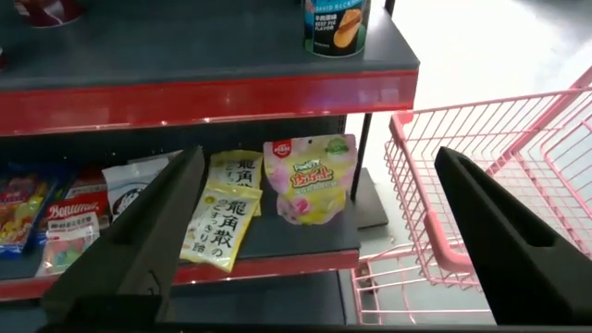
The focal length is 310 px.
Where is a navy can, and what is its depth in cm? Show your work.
Location: (336, 18)
Edges: (304, 28), (366, 28)
Size in the image = 366 − 304 = 62 px
Actual size ≈ 6.1 cm
Depth = focal length × actual size / size in the image = 310 × 6.1 / 62 = 30.5 cm
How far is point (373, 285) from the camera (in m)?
1.081
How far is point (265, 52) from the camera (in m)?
0.315
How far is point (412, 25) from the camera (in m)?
2.268
